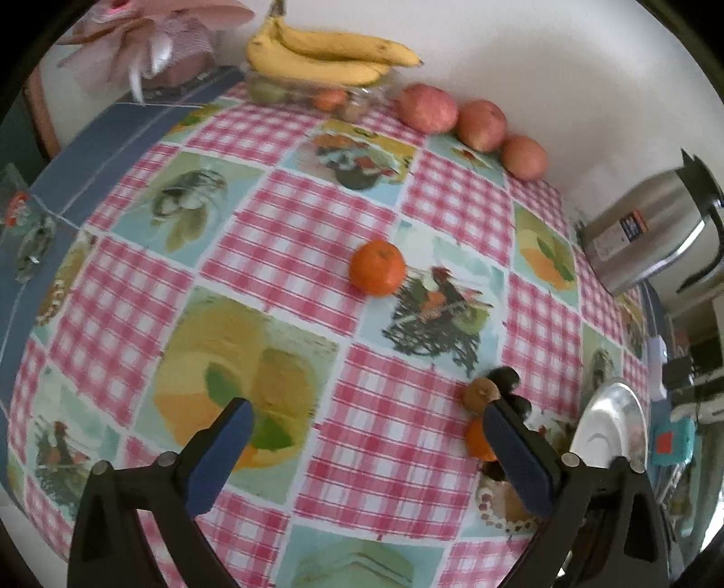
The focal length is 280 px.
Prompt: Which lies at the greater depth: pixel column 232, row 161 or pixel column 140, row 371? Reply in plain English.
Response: Between pixel column 232, row 161 and pixel column 140, row 371, the one lying at greater depth is pixel column 232, row 161.

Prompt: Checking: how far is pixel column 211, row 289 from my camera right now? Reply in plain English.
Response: From where the picture was taken, pixel column 211, row 289 is about 17 cm away.

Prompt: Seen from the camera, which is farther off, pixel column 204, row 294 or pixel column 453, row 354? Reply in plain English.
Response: Checking pixel column 204, row 294 against pixel column 453, row 354, the farther from the camera turns out to be pixel column 453, row 354.

